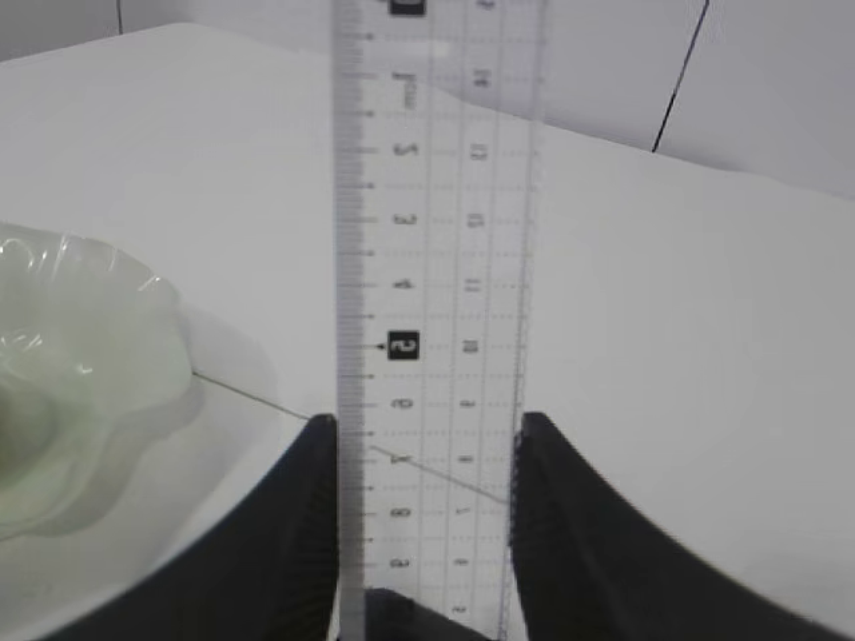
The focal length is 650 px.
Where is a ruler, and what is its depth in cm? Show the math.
Location: (434, 267)
Opposite edges: (338, 320), (527, 320)
Size in the image = 527 - 338 = 189 px
Actual size ≈ 3.1 cm
Distance from the camera = focal length * actual size / size in the image = 650 * 3.1 / 189 = 10.7 cm
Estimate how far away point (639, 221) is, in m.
0.61
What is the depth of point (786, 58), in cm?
70.3
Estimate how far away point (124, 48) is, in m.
0.83
